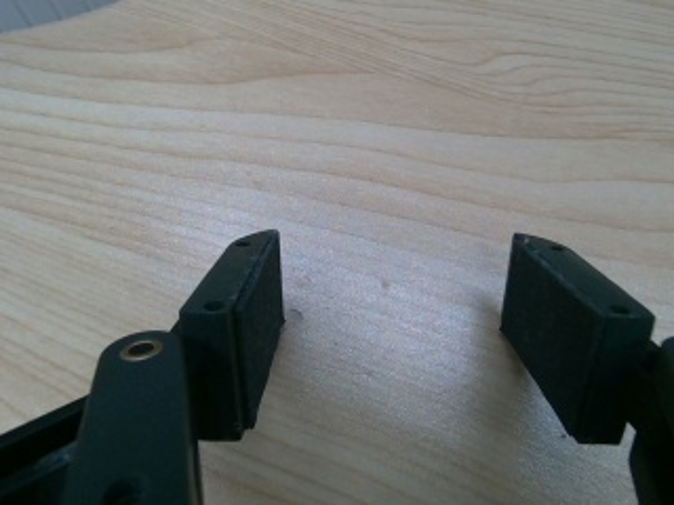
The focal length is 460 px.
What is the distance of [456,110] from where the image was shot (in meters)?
0.141

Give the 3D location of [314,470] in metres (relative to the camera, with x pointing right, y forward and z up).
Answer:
(-0.004, 0.093, -0.044)

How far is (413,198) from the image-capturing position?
0.411 ft

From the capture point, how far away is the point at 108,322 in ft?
0.360

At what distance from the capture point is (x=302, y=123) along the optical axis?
140mm

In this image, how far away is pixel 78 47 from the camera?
0.160 metres

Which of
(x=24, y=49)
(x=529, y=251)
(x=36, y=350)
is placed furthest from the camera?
(x=24, y=49)

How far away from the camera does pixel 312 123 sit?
0.140 m

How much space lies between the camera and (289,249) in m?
0.118

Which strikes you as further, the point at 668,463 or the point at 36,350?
the point at 36,350

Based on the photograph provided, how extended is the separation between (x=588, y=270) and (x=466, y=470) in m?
0.047

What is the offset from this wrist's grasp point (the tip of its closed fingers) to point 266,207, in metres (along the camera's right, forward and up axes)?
(-0.033, 0.013, 0.019)

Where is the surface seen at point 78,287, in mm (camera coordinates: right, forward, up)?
(-63, 115, -9)

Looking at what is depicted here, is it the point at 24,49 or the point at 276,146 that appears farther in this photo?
the point at 24,49

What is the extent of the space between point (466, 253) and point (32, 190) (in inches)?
4.71

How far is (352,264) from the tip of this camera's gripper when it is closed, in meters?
0.011

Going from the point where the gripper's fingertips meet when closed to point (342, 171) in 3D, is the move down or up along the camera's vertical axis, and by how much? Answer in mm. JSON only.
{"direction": "up", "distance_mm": 30}

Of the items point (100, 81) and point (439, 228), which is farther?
point (100, 81)

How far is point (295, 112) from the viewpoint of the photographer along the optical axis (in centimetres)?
14.2

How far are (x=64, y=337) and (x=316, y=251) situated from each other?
6.2cm

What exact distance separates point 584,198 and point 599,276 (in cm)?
5.9

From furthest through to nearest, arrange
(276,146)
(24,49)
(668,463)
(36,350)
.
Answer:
(24,49), (276,146), (36,350), (668,463)

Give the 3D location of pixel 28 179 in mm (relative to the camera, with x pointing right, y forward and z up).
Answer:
(-87, 132, 21)

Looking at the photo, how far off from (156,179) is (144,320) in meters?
0.043

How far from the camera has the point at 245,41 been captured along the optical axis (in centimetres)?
16.0

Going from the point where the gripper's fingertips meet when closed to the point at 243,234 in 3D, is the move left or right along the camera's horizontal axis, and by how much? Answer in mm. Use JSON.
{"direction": "left", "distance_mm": 38}

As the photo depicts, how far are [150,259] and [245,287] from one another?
55 millimetres
